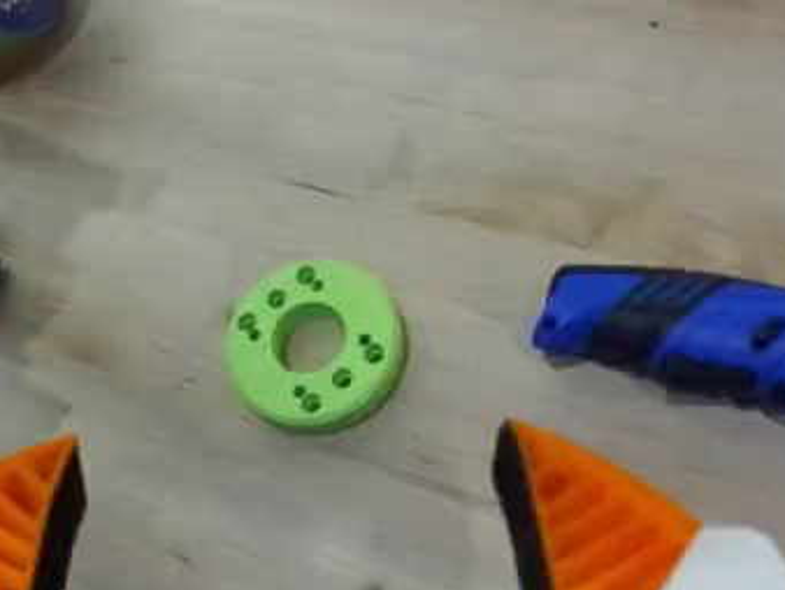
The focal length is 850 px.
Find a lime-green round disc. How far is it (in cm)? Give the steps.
Position in the image: (307, 403)
Edges: (226, 346), (405, 346)
Size in pixels = 405 − 226 = 179 px
True size ≈ 9.0 cm
Distance = focal length × true size / size in pixels = 850 × 9.0 / 179 = 42.7 cm
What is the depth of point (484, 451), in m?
0.40
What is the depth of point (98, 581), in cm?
43.3
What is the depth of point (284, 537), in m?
0.41
